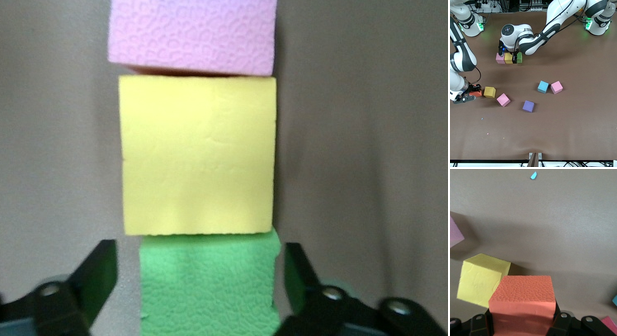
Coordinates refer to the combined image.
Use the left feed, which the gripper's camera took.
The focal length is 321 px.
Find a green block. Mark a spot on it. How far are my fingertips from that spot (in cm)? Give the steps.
Where the fingertips would meet: pixel (201, 262), depth ≈ 16.4 cm
Green block: pixel (206, 287), depth ≈ 12.9 cm
Ahead = object depth − fingertip depth = 12.9 − 16.4 = -3.5 cm
Right of the fingertips ≈ 0.4 cm
Down from the fingertips ≈ -0.3 cm
Total distance = √(ahead² + right² + down²) = √((-3.5)² + 0.4² + (-0.3)²) = 3.5 cm
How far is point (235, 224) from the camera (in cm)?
12.6
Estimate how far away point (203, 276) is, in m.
0.128
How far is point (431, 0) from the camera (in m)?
0.180
